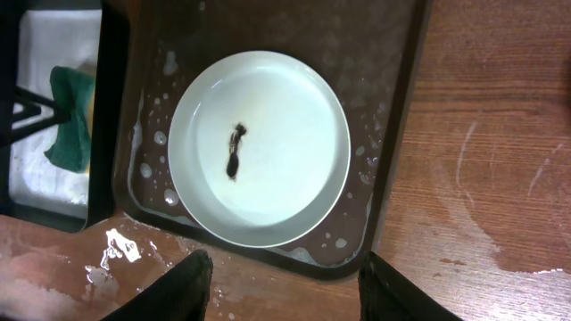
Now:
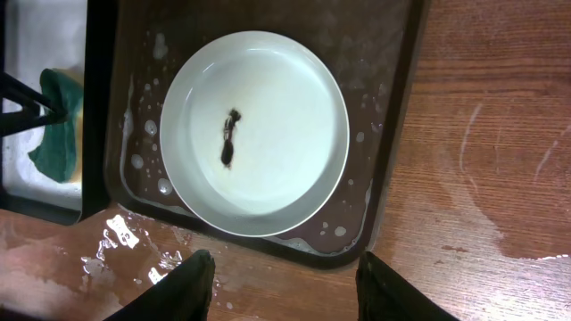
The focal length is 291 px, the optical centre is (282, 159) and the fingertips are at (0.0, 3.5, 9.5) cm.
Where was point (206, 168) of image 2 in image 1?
[211, 179]
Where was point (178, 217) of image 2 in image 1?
[183, 227]
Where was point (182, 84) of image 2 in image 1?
[191, 99]
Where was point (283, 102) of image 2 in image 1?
[287, 118]
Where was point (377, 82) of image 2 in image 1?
[377, 100]
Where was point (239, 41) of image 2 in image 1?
[246, 60]
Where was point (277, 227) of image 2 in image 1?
[279, 238]
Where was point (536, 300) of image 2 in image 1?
[533, 313]
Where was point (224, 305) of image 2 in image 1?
[226, 315]
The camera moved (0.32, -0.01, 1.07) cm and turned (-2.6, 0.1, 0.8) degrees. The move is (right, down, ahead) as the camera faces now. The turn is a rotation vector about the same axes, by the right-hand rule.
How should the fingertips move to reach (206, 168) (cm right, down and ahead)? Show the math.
Match in image 1: (211, 179)
Lens distortion: small
With the camera's turn undone = (211, 179) rotated by (2.6, -0.1, -0.8) degrees = (211, 167)
Parallax in x = 211 - 206 = 5 px, too small to triangulate
Estimated depth: about 30.1 cm
Right of the camera = (x - centre x) * depth / focal length = (206 - 282) * 30.1 / 291 = -7.9 cm
Down from the camera = (y - centre y) * depth / focal length = (168 - 159) * 30.1 / 291 = 0.9 cm
Offset = (right, down, depth) - fingertips = (-7.9, 0.9, 30.1) - (0.0, 3.5, 9.5) = (-7.9, -2.6, 20.6) cm
Is that point where the fingertips would close? no
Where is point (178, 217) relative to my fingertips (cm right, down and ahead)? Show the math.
Match in image 1: (183, 227)
Lens distortion: small
With the camera's turn undone = (183, 227) rotated by (2.6, -0.1, -0.8) degrees = (184, 215)
Parallax in x = 184 - 178 = 6 px, too small to triangulate
Estimated depth: about 31.4 cm
Right of the camera = (x - centre x) * depth / focal length = (178 - 282) * 31.4 / 291 = -11.2 cm
Down from the camera = (y - centre y) * depth / focal length = (217 - 159) * 31.4 / 291 = 6.3 cm
Offset = (right, down, depth) - fingertips = (-11.2, 6.3, 31.4) - (0.0, 3.5, 9.5) = (-11.2, 2.8, 21.9) cm
Is that point where the fingertips would close? no
